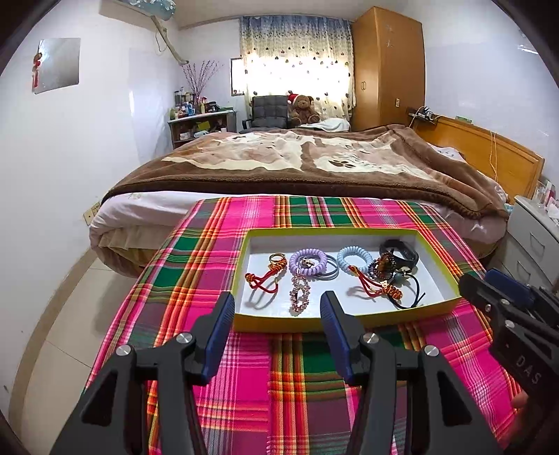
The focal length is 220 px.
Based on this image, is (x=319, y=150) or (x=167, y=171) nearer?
(x=167, y=171)

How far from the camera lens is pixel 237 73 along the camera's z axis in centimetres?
200.8

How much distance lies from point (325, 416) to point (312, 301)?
13.1 cm

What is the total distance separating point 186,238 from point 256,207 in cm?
15.6

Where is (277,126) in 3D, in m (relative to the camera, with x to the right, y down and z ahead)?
(0.013, -1.282, 2.182)

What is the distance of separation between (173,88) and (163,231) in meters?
2.404

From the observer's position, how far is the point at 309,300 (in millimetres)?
239

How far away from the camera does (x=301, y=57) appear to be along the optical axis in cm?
186.6

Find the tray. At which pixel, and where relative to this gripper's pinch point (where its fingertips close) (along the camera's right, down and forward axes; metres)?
(384, 318), offset (0.111, 0.044, 0.059)

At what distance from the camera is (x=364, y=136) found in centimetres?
159.3

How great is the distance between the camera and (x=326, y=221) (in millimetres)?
386

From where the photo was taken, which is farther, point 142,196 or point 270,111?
point 270,111

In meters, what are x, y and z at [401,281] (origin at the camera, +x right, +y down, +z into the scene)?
(0.171, 0.056, 0.253)

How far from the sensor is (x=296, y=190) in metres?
0.581

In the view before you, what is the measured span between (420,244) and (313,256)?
180mm

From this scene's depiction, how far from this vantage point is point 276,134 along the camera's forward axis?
154.8cm

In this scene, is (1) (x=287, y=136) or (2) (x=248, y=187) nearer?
(2) (x=248, y=187)

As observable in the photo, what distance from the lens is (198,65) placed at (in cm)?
189.9

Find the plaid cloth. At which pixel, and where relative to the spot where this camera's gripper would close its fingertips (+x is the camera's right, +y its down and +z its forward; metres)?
(196, 265), offset (-0.115, 0.001, 0.163)
